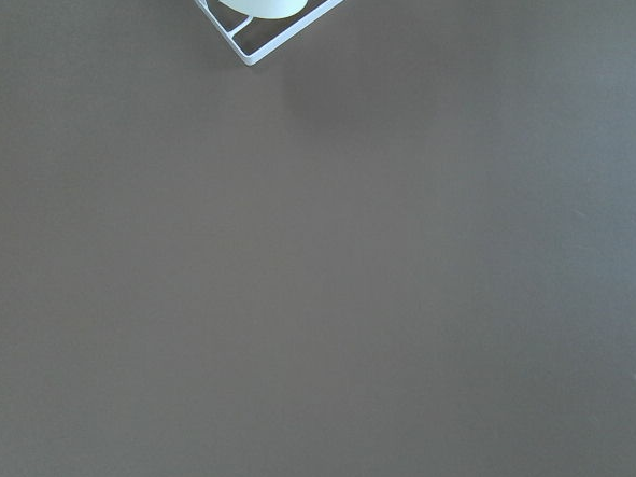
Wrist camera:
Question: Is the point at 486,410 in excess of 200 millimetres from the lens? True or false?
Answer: True.

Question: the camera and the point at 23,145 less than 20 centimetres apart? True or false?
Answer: False.

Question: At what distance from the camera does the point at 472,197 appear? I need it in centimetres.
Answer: 40.2 centimetres from the camera.

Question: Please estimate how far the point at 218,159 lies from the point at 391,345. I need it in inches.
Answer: It's about 7.8 inches.

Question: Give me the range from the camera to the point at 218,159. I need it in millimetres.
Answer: 395 millimetres from the camera.

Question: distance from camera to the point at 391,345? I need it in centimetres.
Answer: I'd estimate 38.7 centimetres.

